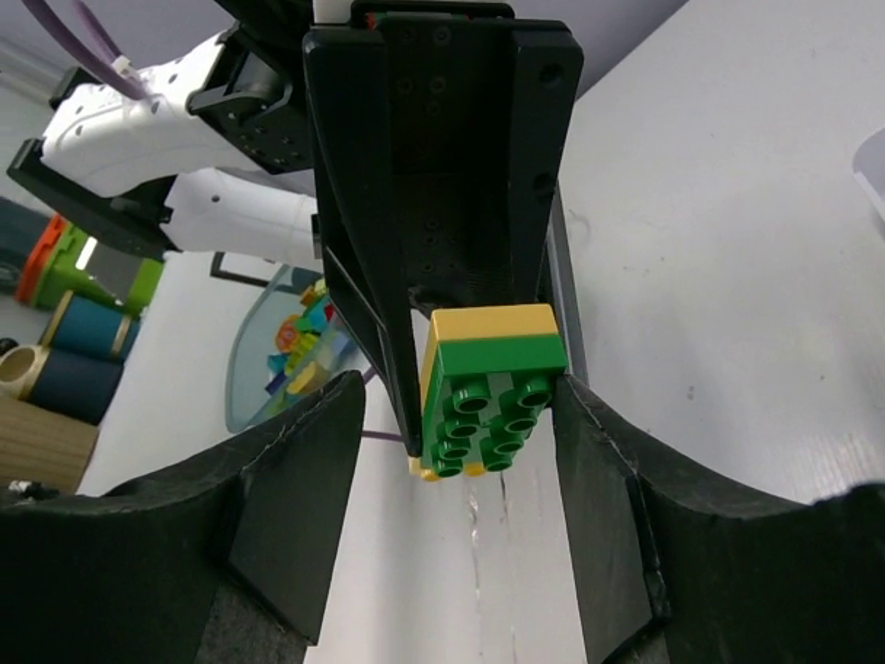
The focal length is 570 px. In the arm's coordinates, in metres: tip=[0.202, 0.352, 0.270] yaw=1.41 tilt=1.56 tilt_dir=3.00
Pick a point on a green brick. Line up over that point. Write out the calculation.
Green brick: pixel (492, 395)
Going straight down, the gripper lands at: (855, 565)
Error right in the image ≈ 0.007 m, after correcting for the viewing angle (in raw pixels, the point is left of the landing spot)
Error up in the image ≈ -0.005 m, after correcting for the viewing angle (in raw pixels, the point is above the landing spot)
Image right, in the arm's axes = (cos(yaw), sin(yaw)) = (cos(1.41), sin(1.41)) = (0.160, 0.987)
Image up, in the arm's axes = (-sin(yaw), cos(yaw)) = (-0.987, 0.160)
Move = error right · image right + error up · image up = 0.007 · (0.160, 0.987) + (-0.005) · (-0.987, 0.160) = (0.006, 0.006) m
Goal = tip + move = (0.202, 0.352) + (0.006, 0.006) = (0.208, 0.358) m
Length of the move = √(0.006² + 0.006²) = 0.008 m
Lined up to begin with (within 0.02 m)? 0.008 < 0.02, so yes
